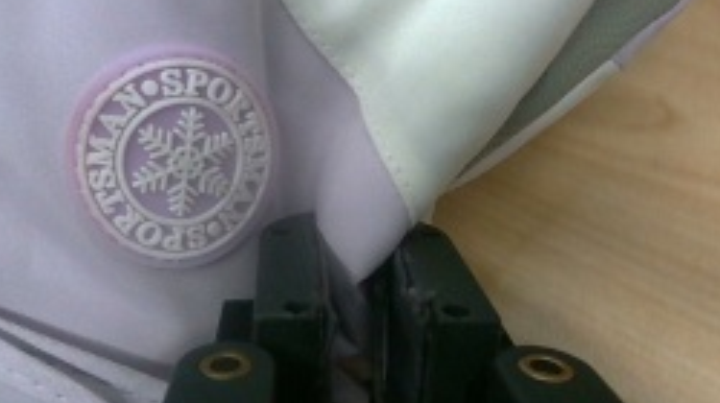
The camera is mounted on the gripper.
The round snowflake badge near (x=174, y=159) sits 3.4in from the camera.
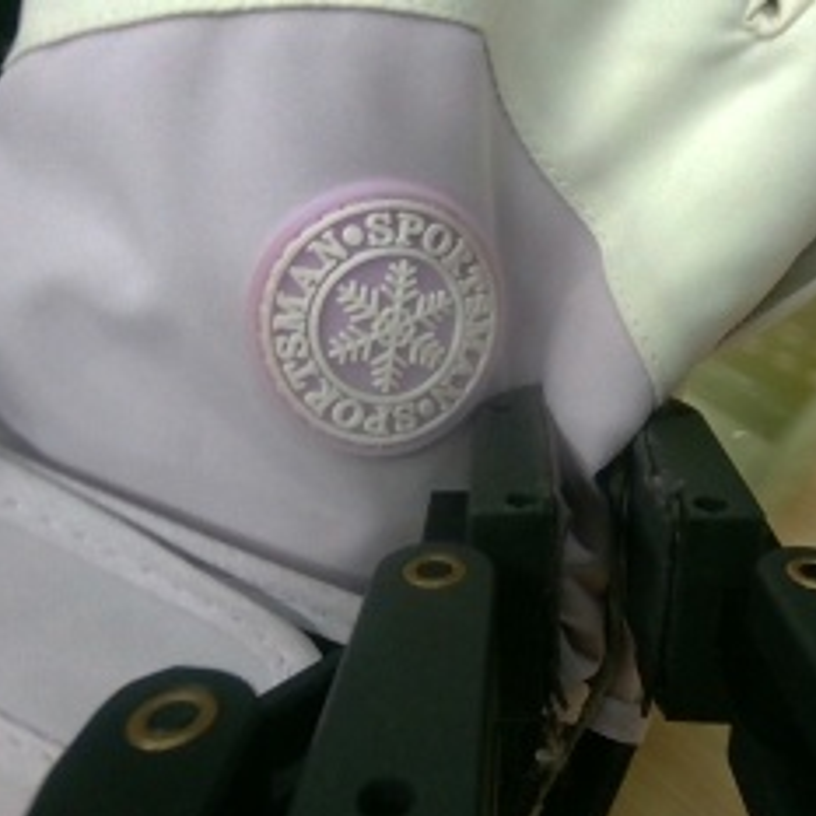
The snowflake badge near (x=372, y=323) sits 3.4in from the camera.
